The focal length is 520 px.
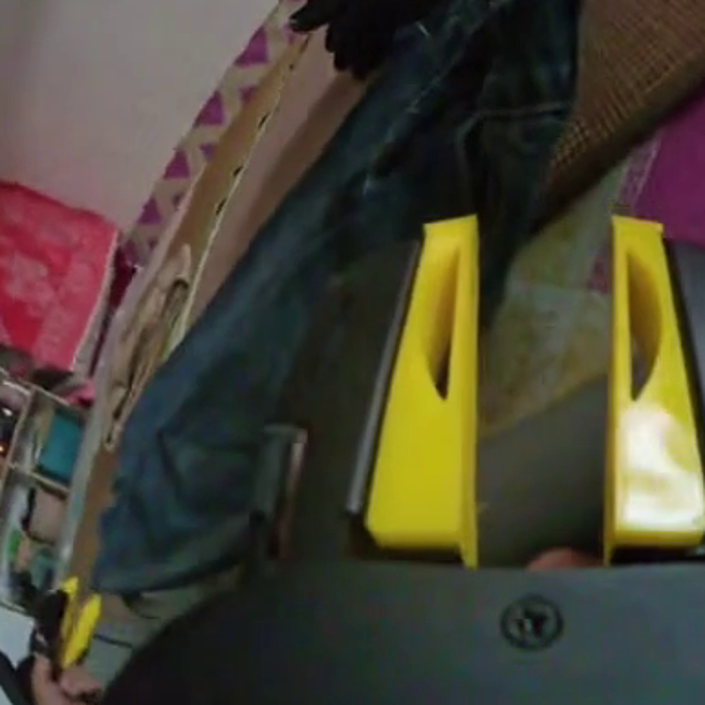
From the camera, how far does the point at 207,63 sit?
8.749 ft

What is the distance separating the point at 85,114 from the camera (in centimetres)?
300.2

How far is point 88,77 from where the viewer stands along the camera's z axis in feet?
9.173

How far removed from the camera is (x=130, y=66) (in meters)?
2.721

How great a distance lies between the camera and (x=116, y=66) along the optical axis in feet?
8.939

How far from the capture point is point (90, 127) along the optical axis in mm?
3084

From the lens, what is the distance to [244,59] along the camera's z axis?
2.597m

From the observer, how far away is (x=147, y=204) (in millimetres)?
3568
